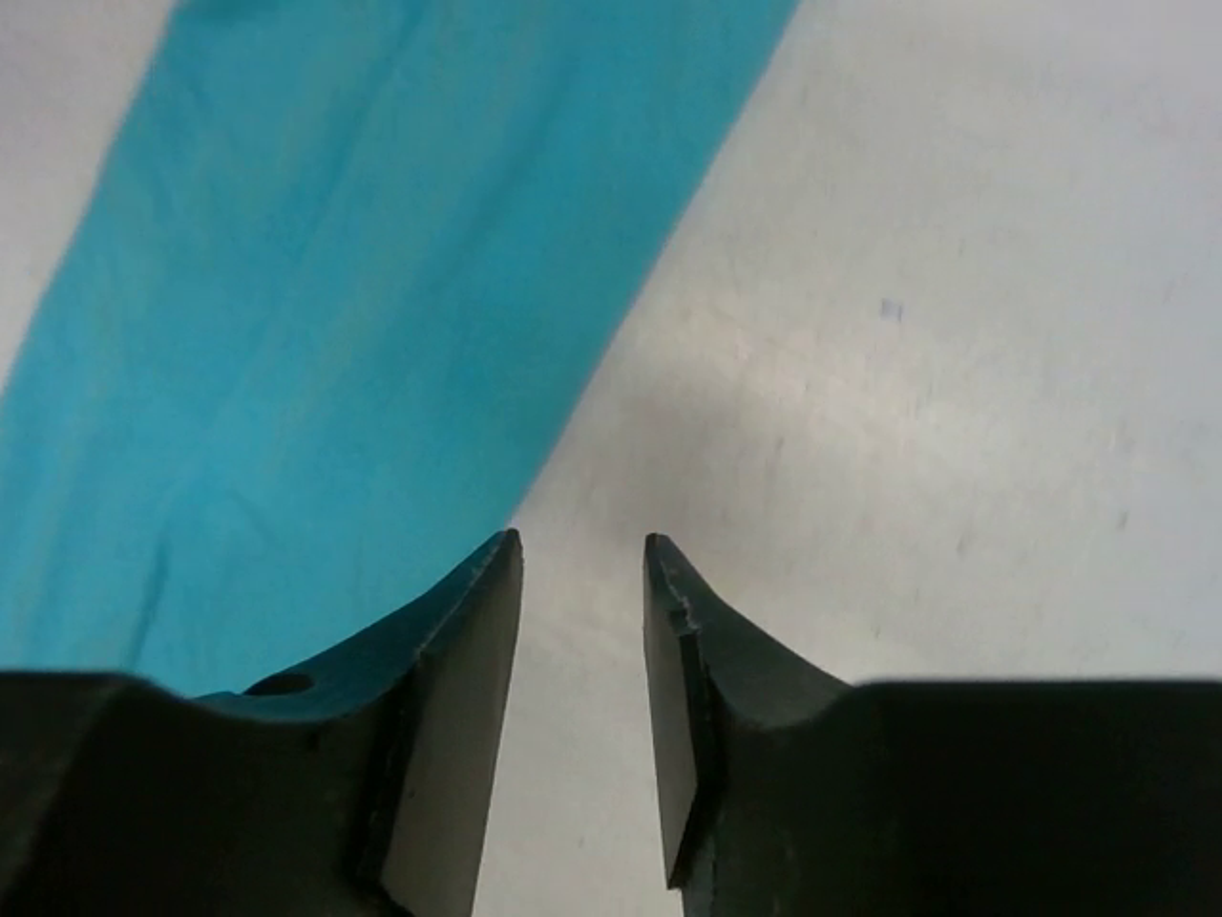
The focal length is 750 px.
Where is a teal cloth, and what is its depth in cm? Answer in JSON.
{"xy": [375, 228], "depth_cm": 24.2}
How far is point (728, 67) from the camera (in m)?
0.223
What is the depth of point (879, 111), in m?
0.224
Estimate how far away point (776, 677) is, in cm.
8.1
